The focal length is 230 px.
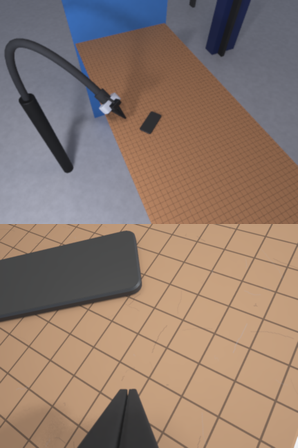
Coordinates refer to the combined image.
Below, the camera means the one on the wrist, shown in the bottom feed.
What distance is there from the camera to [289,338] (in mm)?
150

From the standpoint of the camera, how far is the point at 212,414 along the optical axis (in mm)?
139

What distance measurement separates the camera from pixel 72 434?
148 millimetres

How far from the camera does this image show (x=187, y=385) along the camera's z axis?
149mm

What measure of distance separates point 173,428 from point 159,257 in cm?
14.0

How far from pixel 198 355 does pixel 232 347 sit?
2.4cm

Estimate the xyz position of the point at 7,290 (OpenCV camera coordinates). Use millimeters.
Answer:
(-126, -41, 202)

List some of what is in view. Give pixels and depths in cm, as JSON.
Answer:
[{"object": "phone", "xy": [70, 276], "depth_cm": 19.7}]

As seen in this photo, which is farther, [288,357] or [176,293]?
[176,293]

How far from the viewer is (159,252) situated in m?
0.202

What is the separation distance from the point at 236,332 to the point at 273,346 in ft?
0.080

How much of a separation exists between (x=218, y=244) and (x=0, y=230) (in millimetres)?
240

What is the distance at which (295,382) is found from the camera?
5.45 inches

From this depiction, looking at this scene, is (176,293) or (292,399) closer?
(292,399)

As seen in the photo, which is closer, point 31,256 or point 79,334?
point 79,334

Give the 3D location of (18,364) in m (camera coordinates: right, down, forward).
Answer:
(-0.102, 0.022, 0.178)

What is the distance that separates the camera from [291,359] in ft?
0.475

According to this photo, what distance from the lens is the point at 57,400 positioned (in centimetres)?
16.0
